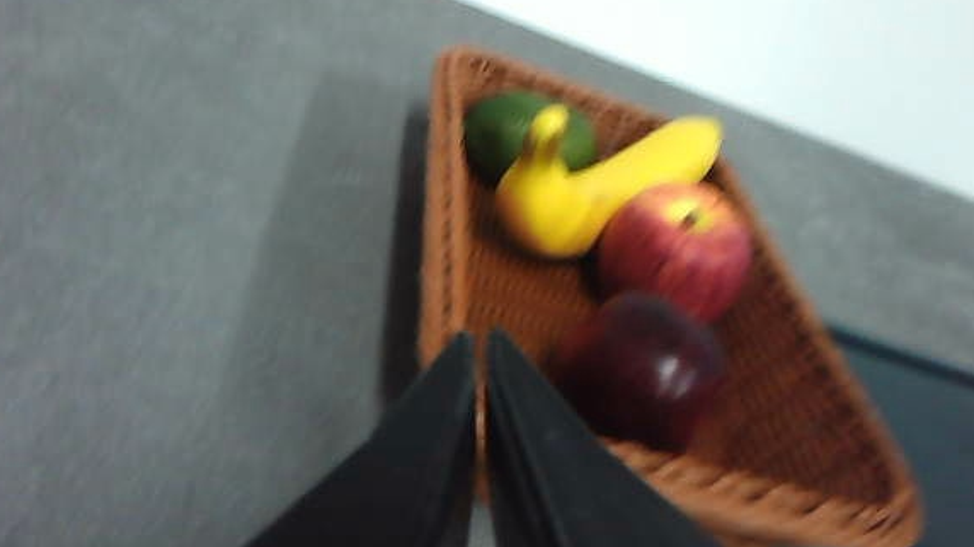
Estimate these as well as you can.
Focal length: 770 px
Distance between end-effector fingertips and the plum at column 647, row 365? 179 millimeters.
How far does the red apple at column 676, row 246 sit to either side of the jaws? Right: 89 millimeters.
So is the brown wicker basket at column 809, row 476 left of the fingers, or right of them? Right.
Measure the sideways offset of the yellow banana at column 596, row 190 from the jaws. Right: 59 millimeters.
Is the green fruit at column 511, row 126 rightward of where the gripper currently is? Yes.
How far in front of the tool tip does the green fruit at column 511, row 126 sit along the gripper's pointing direction, ignoring sideways offset? 298 millimeters.
wrist camera: gripper needs up or down to point at the brown wicker basket at column 809, row 476? Down.
Question for the scene: gripper goes 500 millimeters ahead in its facing direction — is the yellow banana at column 596, row 190 still beyond it? No.
